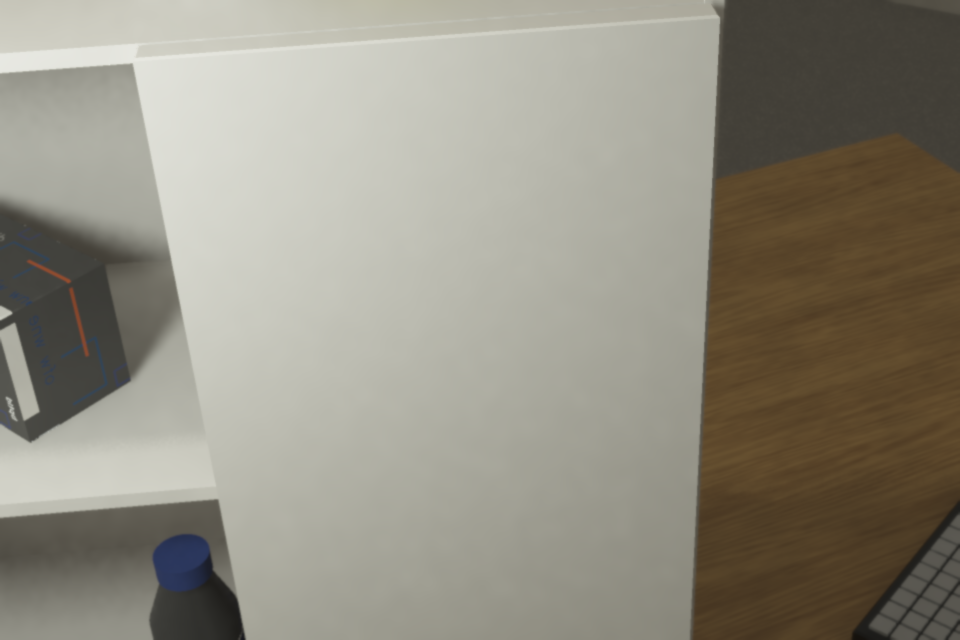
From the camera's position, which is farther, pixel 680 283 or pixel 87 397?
pixel 87 397

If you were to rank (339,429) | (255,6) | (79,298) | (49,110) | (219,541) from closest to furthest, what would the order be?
(255,6)
(339,429)
(79,298)
(49,110)
(219,541)

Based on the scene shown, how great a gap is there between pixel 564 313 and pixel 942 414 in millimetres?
910

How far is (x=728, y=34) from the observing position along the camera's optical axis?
12.930 feet

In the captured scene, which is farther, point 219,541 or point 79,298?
point 219,541

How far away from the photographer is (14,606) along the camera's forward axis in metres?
0.933

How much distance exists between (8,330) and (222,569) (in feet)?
1.058

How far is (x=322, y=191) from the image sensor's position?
0.578 meters

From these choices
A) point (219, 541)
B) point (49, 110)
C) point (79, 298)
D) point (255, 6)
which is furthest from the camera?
point (219, 541)

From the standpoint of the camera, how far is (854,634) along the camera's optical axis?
3.846 feet

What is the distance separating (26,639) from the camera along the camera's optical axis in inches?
35.74

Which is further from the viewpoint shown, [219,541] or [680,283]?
[219,541]

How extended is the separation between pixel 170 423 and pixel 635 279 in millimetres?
256

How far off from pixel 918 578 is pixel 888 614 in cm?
5.5

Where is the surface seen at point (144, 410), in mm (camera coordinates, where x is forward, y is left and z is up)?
(730, 171, -46)

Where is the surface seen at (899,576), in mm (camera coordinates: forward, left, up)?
(1219, -357, -218)

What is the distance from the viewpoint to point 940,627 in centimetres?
116.5

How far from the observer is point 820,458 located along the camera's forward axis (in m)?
1.374

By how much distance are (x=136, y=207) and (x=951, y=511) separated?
0.803 m

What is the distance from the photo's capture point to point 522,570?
27.64 inches

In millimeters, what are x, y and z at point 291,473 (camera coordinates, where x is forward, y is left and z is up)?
(658, 86, -70)

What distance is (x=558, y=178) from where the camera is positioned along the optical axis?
583mm

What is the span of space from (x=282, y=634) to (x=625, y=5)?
35.4cm
